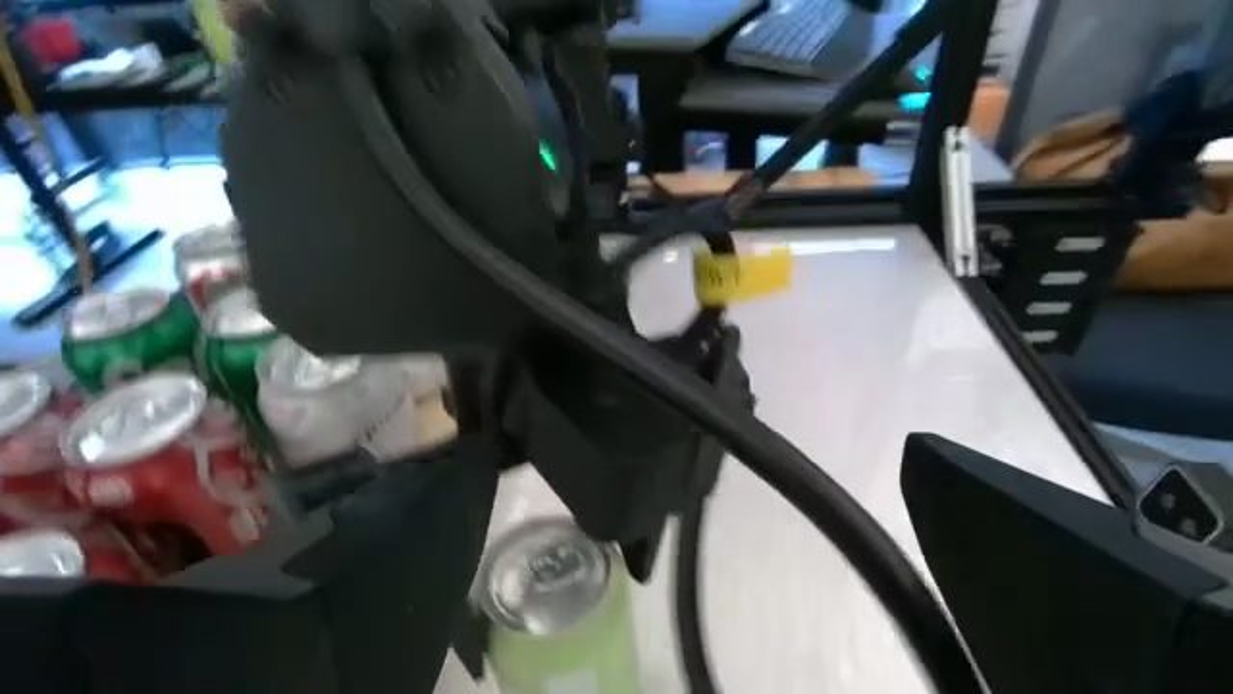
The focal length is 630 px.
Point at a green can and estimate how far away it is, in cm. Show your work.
Position in the image: (553, 579)
Endpoints: (488, 618), (628, 601)
Size in the image = sqrt((628 - 488)^2 + (618 - 601)^2) = 141 px
True size: about 5.4 cm
Depth = focal length * true size / size in the image = 630 * 5.4 / 141 = 24.1 cm
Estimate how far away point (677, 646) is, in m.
0.308
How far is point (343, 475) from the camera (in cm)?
18.9
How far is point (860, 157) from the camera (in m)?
0.870
